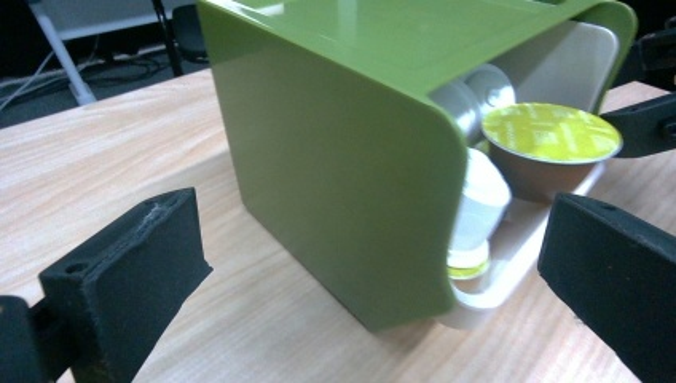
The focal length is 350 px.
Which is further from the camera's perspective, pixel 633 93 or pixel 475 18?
pixel 633 93

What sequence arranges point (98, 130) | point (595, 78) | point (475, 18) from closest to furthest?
1. point (475, 18)
2. point (595, 78)
3. point (98, 130)

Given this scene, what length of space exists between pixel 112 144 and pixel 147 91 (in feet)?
0.29

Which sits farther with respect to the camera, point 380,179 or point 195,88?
point 195,88

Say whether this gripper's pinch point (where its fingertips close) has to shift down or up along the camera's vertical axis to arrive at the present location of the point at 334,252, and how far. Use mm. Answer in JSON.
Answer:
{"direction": "down", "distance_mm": 21}

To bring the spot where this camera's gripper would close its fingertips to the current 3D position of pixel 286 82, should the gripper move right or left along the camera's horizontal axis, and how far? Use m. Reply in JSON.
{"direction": "left", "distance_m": 0.028}

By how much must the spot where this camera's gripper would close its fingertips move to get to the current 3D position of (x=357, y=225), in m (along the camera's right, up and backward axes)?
(-0.002, -0.006, -0.019)

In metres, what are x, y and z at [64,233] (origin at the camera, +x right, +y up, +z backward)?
(-0.172, -0.026, -0.216)

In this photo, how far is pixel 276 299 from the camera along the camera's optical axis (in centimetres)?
18.7

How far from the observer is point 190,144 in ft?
0.94

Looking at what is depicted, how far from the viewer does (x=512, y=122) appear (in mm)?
155

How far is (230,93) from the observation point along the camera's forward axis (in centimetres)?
16.5

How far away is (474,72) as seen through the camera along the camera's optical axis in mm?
171

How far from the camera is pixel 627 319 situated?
0.07 metres

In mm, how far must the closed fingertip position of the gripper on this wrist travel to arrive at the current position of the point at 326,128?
33

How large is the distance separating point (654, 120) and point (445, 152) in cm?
12.8

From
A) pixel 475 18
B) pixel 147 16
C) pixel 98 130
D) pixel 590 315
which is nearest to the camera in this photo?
pixel 590 315

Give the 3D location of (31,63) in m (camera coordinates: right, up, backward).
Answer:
(-1.308, 0.549, -1.465)

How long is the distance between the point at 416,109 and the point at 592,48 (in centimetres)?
13.4

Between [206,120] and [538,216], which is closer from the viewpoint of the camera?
[538,216]

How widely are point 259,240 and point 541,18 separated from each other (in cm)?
18.0

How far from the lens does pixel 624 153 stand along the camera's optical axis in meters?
0.15

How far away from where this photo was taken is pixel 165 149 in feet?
0.92

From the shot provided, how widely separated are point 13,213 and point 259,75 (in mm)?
213

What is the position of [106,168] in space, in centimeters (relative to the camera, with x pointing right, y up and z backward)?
(-17.7, 1.8, -26.2)

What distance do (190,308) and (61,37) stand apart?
1.63 metres

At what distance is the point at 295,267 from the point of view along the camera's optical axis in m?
0.20
